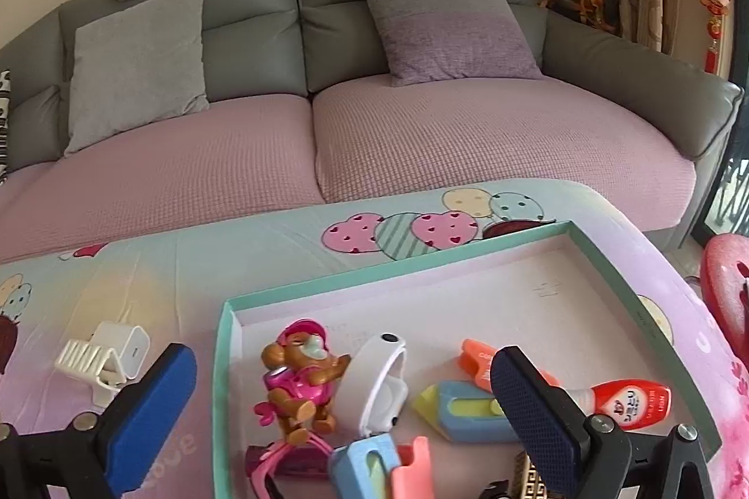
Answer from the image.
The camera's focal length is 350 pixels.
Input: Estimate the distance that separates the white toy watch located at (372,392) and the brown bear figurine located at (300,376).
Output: The white toy watch located at (372,392) and the brown bear figurine located at (300,376) sit about 4.0 cm from each other.
